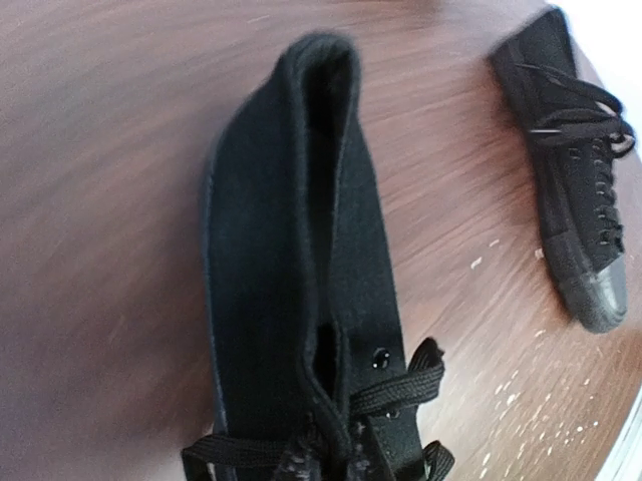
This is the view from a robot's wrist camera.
Estimate the true distance between point (x=353, y=170) and point (x=260, y=116).
0.032 m.

Which of these is closer to the viewer: point (x=599, y=347) or point (x=72, y=457)?
Point (x=72, y=457).

I want to know how far point (x=260, y=116) is from the camera.
0.093 m.

Tell me how far into the scene point (x=513, y=371) sits, measured from the camera.
0.182 m.

Now find how far point (x=270, y=190) is from point (x=72, y=457).
0.140 m.

When you look at this photo, can you tell me which of the two, point (x=174, y=305) or point (x=270, y=190), is positioned farther away from the camera that took it?
Point (x=174, y=305).

